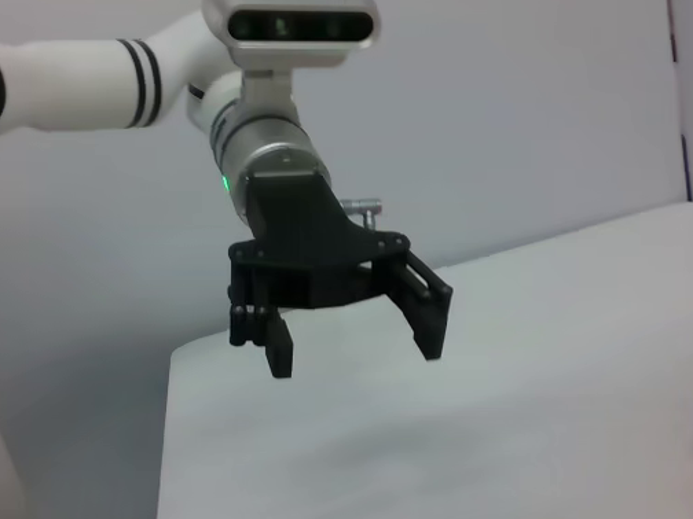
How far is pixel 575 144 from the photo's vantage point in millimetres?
918

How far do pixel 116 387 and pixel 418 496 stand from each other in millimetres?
477

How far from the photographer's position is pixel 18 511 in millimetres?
1569

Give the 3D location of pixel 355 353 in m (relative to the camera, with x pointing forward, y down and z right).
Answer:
(0.764, 0.087, 0.008)

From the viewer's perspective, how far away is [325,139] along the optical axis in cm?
87.1

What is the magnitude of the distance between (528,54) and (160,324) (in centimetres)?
48.2

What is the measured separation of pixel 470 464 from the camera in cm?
55.1

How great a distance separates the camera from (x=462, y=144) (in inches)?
35.34

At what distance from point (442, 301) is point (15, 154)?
1.725 ft

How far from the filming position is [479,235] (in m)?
0.93

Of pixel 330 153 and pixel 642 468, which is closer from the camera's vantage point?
pixel 642 468

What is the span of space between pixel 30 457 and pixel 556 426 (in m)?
0.60

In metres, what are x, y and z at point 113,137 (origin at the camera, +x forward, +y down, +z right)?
(0.826, -0.120, -0.231)

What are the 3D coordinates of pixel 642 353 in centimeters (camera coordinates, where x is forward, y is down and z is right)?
(64.5, 7.2, 22.6)

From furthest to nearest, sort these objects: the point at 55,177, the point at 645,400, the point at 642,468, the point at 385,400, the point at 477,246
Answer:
1. the point at 477,246
2. the point at 55,177
3. the point at 385,400
4. the point at 645,400
5. the point at 642,468

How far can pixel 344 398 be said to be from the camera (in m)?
0.68

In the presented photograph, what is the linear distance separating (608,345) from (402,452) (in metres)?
0.20

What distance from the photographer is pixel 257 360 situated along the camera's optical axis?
0.80 meters

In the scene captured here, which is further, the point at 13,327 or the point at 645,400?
the point at 13,327

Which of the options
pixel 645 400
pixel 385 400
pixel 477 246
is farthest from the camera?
pixel 477 246

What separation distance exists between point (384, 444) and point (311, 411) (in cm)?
9.4

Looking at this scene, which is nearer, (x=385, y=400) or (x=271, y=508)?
(x=271, y=508)

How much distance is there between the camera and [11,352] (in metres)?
0.87
